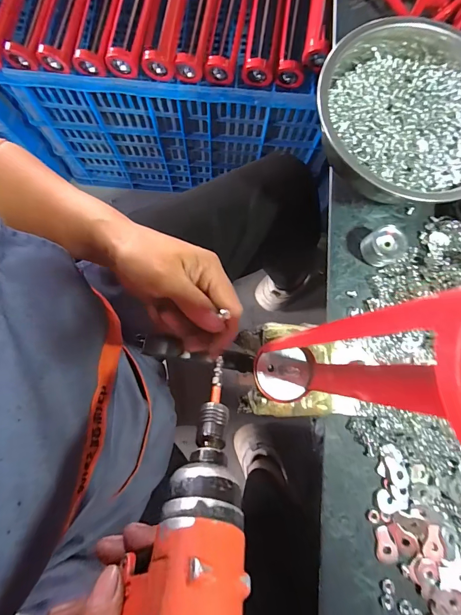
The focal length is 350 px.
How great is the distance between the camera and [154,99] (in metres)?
0.601

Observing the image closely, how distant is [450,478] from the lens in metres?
0.339

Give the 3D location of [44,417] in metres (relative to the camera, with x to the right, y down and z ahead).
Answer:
(-0.122, 0.069, 0.238)

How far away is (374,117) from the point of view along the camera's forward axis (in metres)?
0.336

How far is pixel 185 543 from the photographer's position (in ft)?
0.531

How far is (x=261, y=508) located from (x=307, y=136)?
736 mm

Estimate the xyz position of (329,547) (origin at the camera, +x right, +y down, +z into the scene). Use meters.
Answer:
(0.088, 0.209, 0.339)

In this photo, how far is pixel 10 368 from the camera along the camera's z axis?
0.214 m

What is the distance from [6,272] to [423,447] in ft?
1.208

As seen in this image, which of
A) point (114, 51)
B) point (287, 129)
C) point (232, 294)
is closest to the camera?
point (232, 294)

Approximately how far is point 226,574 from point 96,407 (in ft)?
0.657

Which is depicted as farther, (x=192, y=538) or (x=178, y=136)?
(x=178, y=136)

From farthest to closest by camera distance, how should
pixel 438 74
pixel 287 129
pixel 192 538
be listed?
pixel 287 129 → pixel 438 74 → pixel 192 538

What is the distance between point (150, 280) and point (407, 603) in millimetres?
355

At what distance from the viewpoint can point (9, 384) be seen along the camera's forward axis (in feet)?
0.697

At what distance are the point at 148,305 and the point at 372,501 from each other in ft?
0.889

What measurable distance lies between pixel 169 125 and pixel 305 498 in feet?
2.628

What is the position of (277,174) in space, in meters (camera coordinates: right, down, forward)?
(0.064, -0.186, 0.460)

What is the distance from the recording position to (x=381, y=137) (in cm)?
33.0

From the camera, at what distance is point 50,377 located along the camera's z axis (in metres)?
0.250

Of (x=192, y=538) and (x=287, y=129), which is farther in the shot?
(x=287, y=129)

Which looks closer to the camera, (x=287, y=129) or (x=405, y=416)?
(x=405, y=416)

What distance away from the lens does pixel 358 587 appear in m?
0.337
